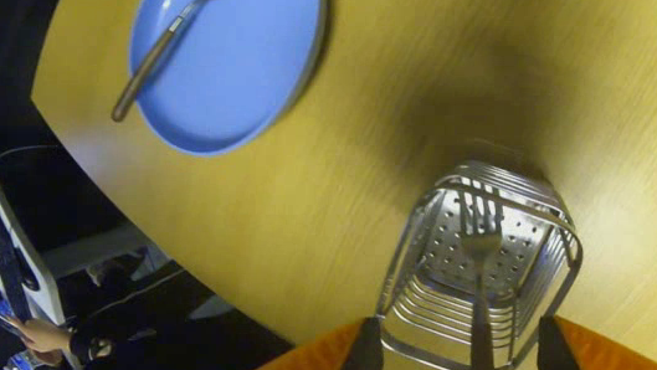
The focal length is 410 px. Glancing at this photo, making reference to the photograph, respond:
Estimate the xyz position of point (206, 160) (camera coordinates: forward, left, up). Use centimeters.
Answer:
(33.7, 10.6, 2.2)

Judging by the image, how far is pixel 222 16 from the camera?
0.989 ft

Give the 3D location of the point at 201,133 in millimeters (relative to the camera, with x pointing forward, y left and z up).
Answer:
(325, 107, 46)

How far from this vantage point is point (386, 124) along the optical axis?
10.24 inches

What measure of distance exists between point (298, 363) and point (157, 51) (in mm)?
305

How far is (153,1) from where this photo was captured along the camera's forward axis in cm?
31.0

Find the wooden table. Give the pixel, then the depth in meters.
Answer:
[653, 81], 0.175 meters

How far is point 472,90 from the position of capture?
23.0 cm

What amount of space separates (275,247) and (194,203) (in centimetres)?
9.3

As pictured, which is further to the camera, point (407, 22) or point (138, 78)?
point (138, 78)

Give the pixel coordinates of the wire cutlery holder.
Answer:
(516, 292)

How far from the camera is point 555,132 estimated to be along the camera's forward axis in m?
0.21

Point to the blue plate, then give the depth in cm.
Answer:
(256, 68), 29.3 cm

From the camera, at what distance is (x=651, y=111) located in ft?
0.59

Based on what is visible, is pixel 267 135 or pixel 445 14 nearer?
pixel 445 14

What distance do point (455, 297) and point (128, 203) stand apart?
0.35 meters

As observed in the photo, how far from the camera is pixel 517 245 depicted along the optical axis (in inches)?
8.89

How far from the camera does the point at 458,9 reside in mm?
225

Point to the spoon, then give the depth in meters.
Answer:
(179, 26), 0.314 meters

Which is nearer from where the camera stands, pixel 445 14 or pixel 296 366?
pixel 296 366

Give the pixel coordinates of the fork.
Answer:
[481,329]

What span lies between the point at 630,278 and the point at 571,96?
14.3 cm
